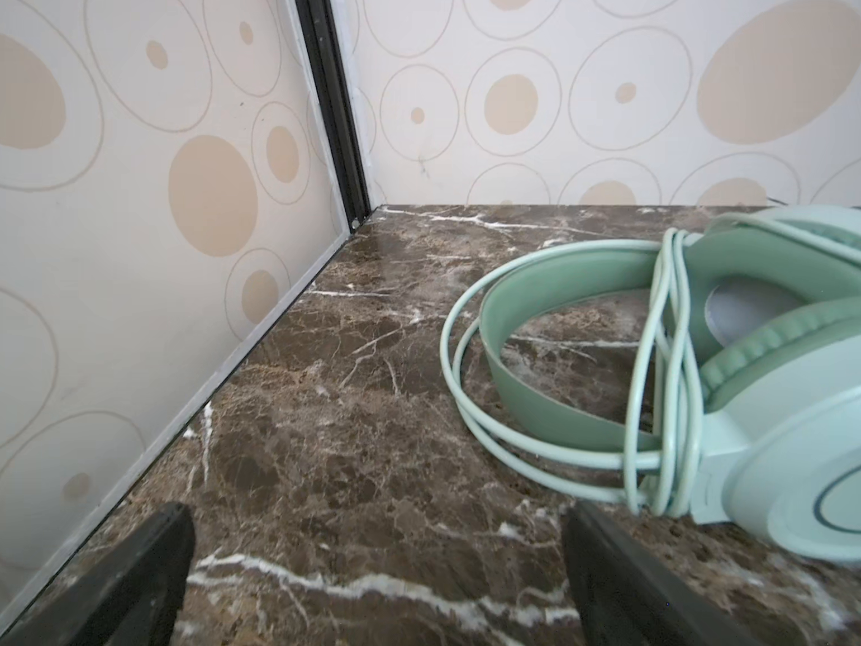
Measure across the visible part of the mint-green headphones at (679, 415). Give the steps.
Physical size ≈ 13.9 cm
Opposite edges: (679, 231), (679, 516)
Size in the image = 516 − 231 = 285 px
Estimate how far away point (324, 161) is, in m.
0.514
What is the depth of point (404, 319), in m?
0.326
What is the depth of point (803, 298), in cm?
16.1
